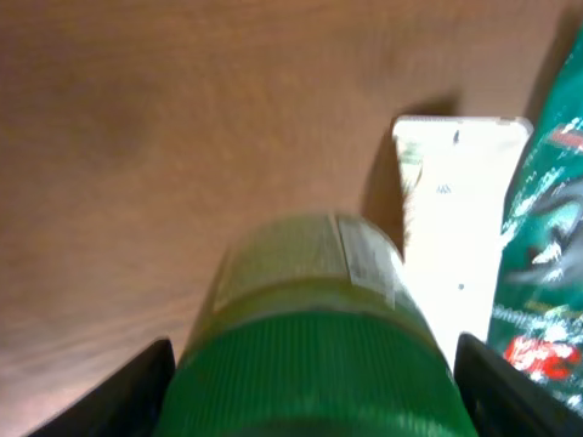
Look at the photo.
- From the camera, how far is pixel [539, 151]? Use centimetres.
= 24.3
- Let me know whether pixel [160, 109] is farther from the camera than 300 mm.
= no
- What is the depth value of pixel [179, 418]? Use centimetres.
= 6.6
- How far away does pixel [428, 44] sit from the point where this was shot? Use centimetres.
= 22.4
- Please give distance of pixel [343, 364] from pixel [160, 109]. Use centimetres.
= 19.2
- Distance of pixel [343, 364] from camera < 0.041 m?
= no
